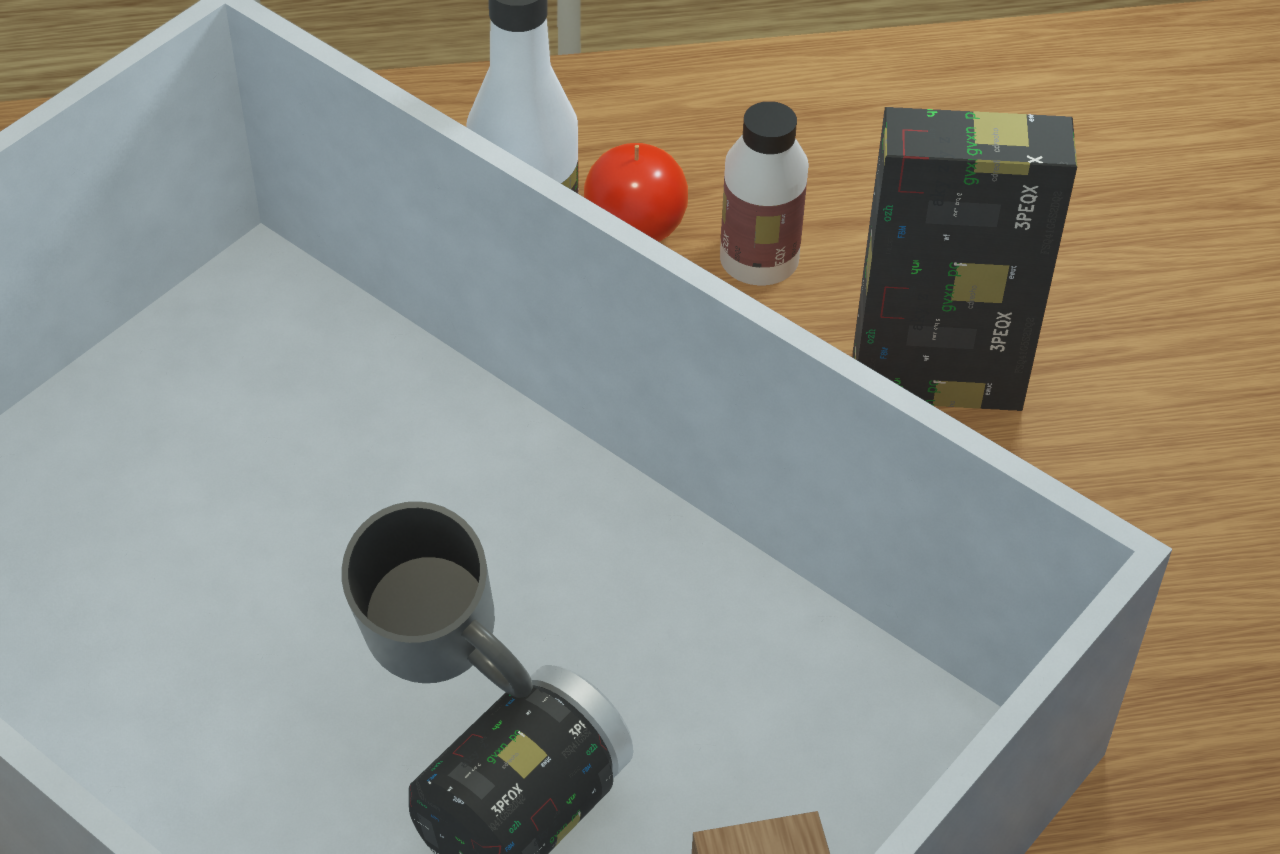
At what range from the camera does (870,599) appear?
1137 mm

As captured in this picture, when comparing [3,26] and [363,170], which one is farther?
[3,26]

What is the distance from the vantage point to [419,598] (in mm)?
1083

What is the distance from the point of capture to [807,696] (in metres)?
1.119

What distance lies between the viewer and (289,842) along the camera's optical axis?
3.481ft

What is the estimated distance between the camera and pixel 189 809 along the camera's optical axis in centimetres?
107.2

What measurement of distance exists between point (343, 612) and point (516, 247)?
21.0cm

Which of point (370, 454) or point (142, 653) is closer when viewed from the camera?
point (142, 653)

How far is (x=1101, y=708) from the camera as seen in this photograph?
1033mm

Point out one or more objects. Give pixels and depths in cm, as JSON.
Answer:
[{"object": "bottle", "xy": [764, 197], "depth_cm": 125.4}, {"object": "jar", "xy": [523, 770], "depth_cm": 101.2}]

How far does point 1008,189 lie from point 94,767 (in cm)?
53.8

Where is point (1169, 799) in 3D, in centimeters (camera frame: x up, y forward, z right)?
(-18.3, 108.7, 26.0)

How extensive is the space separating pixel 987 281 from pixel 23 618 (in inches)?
20.98

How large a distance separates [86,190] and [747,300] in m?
0.378

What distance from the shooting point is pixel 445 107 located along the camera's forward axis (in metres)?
1.406

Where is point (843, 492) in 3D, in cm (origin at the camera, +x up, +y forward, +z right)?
(-3.2, 109.4, 10.1)

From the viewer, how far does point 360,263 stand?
4.201ft
